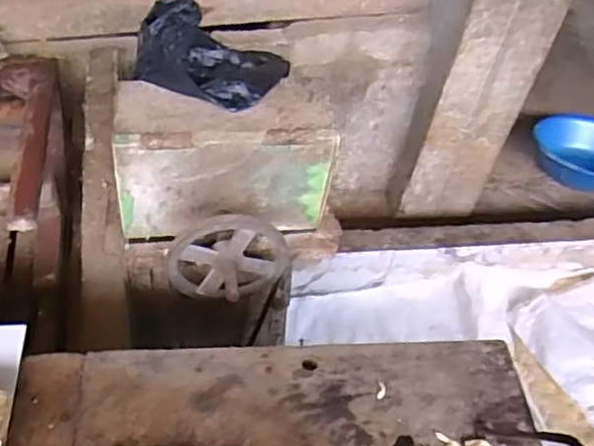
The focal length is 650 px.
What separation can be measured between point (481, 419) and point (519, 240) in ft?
4.127

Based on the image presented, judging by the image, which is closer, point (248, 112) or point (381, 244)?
point (248, 112)

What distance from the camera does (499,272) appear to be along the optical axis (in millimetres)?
1939

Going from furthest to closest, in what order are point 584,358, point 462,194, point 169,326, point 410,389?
1. point 462,194
2. point 584,358
3. point 169,326
4. point 410,389

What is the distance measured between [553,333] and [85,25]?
4.793 ft

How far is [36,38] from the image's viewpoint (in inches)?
64.25

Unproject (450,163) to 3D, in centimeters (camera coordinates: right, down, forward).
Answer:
(44.5, -17.2, 200.1)

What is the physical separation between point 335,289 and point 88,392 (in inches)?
46.53

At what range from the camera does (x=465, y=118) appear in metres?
1.889

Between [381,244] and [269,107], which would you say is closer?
[269,107]

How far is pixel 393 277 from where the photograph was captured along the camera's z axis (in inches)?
74.29

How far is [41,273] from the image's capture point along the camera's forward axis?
4.135ft

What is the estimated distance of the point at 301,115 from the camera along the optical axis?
1037 millimetres

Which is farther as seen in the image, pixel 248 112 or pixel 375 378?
pixel 248 112

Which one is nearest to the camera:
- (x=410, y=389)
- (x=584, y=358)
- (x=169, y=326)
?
(x=410, y=389)

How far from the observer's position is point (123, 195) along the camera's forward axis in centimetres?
105.3

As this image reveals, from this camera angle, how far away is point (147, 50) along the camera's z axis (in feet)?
3.391

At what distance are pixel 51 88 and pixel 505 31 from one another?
109.2cm

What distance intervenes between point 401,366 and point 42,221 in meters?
0.842

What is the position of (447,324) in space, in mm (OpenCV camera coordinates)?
(419, 288, 1872)

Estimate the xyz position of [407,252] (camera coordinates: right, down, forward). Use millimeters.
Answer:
(305, 85, 1878)

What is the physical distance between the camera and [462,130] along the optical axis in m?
1.920

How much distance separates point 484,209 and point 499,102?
1.866ft
